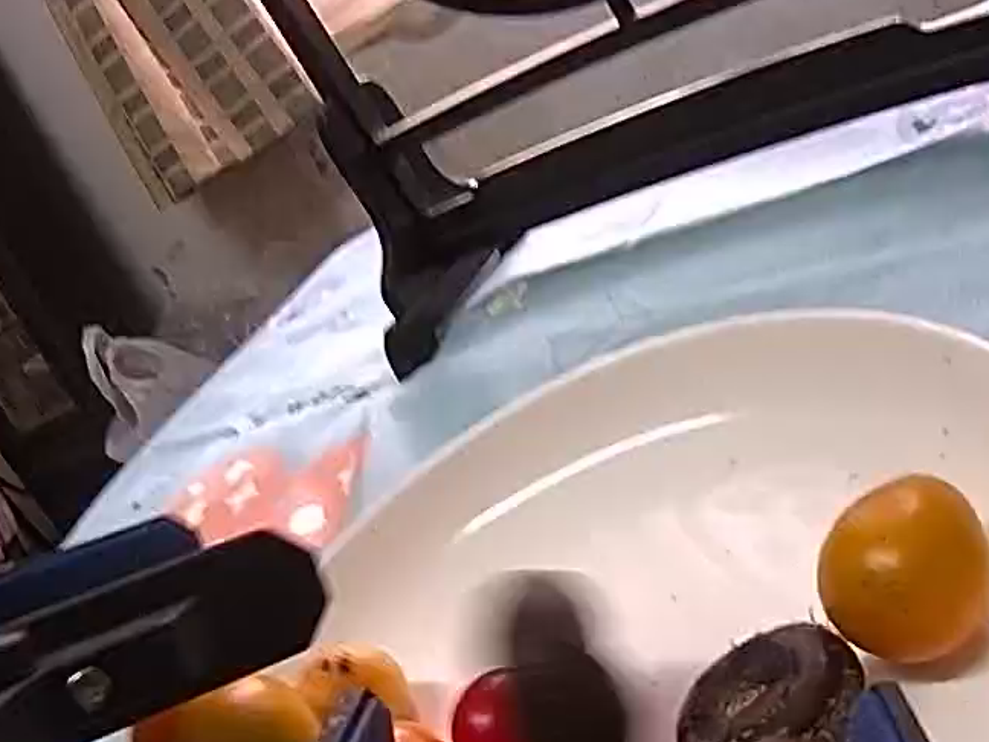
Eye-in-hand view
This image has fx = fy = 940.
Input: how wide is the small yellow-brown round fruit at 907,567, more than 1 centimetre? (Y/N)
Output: Y
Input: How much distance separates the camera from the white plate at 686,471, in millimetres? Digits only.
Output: 284
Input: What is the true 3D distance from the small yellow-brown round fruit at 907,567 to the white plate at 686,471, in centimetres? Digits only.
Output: 11.3
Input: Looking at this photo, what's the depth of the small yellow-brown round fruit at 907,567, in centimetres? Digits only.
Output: 17.9
